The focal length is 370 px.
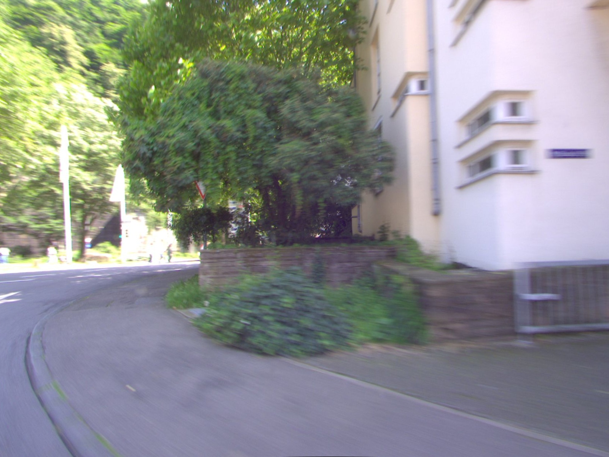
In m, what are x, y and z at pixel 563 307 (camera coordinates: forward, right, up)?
(4.54, 3.30, -0.97)

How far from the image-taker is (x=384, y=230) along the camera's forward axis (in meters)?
10.6

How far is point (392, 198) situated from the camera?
9697mm

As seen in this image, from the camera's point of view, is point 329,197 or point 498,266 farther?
point 329,197

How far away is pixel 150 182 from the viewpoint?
7.71 meters

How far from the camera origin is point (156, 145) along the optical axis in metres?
7.58

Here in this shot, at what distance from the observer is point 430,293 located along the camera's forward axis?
4.53 m

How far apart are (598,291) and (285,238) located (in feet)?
21.4

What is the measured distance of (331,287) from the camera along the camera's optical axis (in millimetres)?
7522

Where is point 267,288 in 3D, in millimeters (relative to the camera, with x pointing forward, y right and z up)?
(4834, -466, -741)

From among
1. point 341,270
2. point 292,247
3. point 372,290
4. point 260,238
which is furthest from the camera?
point 260,238

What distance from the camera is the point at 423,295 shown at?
4.72 m

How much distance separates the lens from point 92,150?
40725 millimetres

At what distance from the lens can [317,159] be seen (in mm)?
7003

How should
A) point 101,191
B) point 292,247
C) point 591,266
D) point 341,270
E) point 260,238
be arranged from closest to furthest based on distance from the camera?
point 591,266 → point 341,270 → point 292,247 → point 260,238 → point 101,191

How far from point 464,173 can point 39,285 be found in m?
12.9

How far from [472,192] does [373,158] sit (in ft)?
6.44

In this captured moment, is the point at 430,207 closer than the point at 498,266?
No

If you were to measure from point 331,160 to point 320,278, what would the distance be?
236 centimetres

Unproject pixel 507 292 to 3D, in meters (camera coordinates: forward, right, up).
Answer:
(4.51, 2.54, -0.77)

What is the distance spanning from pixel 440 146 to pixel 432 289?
4.48 metres

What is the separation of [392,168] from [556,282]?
154 inches

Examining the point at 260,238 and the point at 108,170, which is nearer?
the point at 260,238
